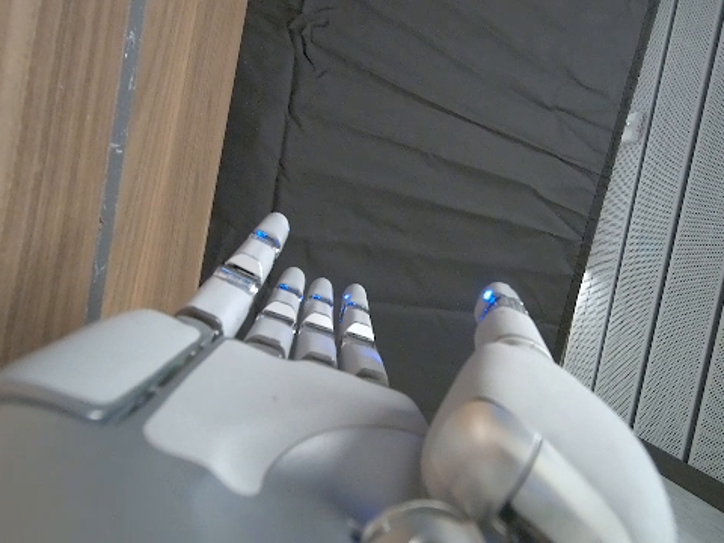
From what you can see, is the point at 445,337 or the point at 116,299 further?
the point at 445,337

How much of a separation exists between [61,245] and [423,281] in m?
0.588

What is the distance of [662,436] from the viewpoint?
1.149m

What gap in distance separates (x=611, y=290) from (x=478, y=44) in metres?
1.264

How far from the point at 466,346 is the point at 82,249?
70.3 centimetres

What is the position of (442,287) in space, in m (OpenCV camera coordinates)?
(0.178, 0.032, 0.715)

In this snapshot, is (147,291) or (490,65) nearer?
(147,291)

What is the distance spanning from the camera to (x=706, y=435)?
1.034 m

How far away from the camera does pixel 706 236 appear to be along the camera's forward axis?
1.133 metres

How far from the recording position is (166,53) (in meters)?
0.267

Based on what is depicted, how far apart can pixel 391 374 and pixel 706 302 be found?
3.990 feet

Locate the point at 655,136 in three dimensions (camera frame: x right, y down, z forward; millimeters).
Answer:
(1257, -532, 1366)

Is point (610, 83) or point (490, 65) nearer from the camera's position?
point (490, 65)

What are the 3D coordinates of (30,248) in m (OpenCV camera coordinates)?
(-0.155, -0.010, 0.168)

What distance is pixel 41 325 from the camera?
185 mm

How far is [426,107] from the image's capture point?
66.0 centimetres

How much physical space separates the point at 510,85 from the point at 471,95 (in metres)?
0.103

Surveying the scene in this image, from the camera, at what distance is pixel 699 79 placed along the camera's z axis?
1237mm

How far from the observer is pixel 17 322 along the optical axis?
0.551 feet

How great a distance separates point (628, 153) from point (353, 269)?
1503 mm

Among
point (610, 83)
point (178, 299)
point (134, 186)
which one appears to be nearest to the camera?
point (134, 186)

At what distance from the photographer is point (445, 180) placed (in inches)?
27.07

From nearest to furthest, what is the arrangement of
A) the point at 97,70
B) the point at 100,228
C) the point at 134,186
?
the point at 97,70, the point at 100,228, the point at 134,186
